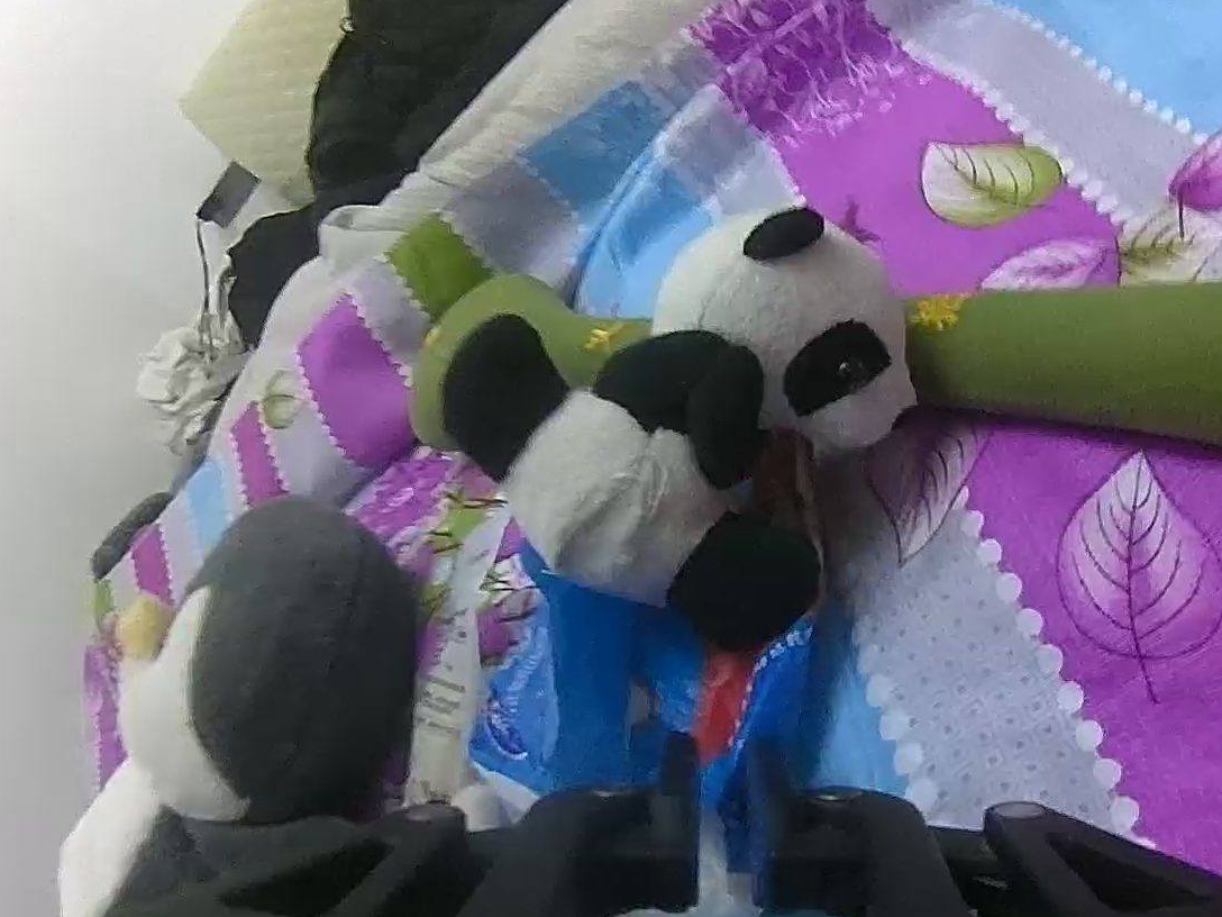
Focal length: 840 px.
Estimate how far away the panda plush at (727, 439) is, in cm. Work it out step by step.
Real size ≈ 9.5 cm
Endpoints: (519, 526), (905, 366)
Size in pixels = √((905 - 519)² + (526 - 366)²) = 418 px
Distance = focal length × real size / size in pixels = 840 × 9.5 / 418 = 19.1 cm
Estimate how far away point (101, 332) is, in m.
1.458
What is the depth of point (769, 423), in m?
0.184
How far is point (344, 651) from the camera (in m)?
0.289
